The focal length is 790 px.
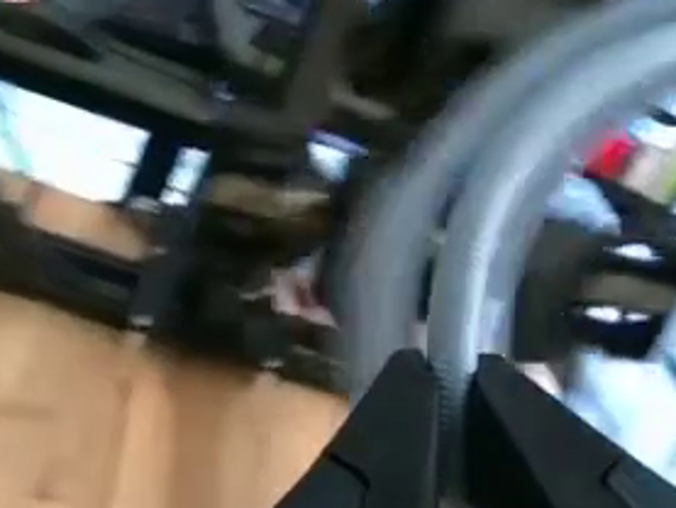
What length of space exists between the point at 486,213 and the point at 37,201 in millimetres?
674

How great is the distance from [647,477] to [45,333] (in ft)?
1.844

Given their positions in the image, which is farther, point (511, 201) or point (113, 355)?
point (113, 355)

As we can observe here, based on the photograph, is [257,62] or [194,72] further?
[194,72]

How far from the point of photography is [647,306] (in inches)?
10.90

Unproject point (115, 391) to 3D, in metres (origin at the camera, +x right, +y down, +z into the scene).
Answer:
(-0.153, 0.096, 0.560)

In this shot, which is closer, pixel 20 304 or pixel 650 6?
pixel 650 6

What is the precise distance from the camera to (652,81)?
4.37 inches

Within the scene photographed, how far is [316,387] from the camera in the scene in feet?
2.198

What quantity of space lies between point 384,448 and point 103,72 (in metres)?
0.866

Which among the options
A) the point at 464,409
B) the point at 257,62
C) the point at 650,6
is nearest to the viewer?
the point at 464,409

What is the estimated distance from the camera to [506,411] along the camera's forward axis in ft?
0.274

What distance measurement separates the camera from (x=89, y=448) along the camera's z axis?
19.98 inches

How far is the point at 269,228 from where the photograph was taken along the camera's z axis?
58.4 cm

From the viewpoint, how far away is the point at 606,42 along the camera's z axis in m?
0.113

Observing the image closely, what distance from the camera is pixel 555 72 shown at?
11.2 centimetres

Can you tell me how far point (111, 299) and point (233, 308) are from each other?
3.64 inches

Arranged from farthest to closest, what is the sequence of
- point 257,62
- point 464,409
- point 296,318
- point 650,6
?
point 257,62 > point 296,318 > point 650,6 > point 464,409

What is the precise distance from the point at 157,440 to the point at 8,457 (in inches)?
3.79

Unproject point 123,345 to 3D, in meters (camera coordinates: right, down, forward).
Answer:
(-0.160, 0.069, 0.604)

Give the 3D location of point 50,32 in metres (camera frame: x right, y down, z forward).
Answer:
(-0.306, -0.236, 0.858)

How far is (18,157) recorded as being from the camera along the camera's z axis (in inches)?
30.34
